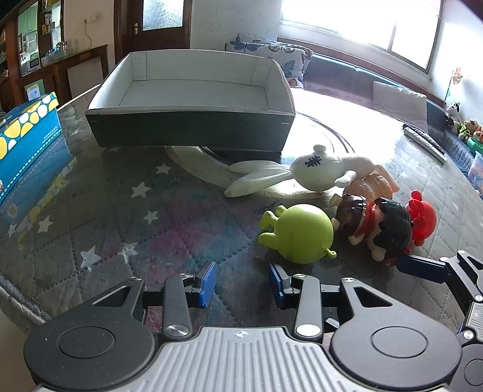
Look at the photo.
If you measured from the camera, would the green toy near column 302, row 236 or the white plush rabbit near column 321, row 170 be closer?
Of the green toy near column 302, row 236 and the white plush rabbit near column 321, row 170, the one in front from the camera's view is the green toy.
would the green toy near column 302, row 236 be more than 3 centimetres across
Yes.
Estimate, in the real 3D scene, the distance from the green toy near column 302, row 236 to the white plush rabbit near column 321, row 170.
A straight line from the green toy near column 302, row 236 to the white plush rabbit near column 321, row 170 would be 9.8 centimetres long.
